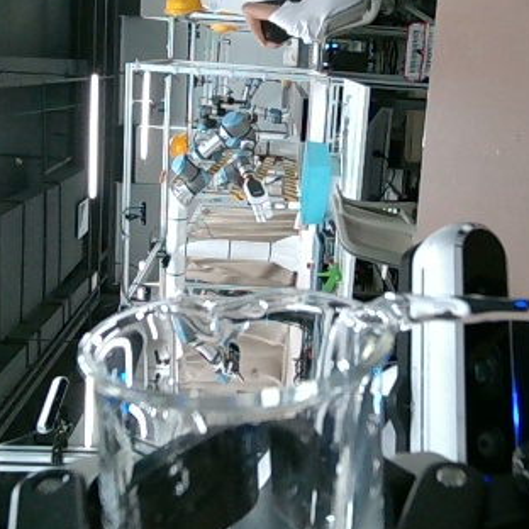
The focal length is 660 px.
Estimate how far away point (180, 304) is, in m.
0.137
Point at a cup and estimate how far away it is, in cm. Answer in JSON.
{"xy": [238, 406], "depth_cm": 9.4}
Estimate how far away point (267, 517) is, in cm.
9.4
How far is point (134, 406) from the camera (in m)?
0.094
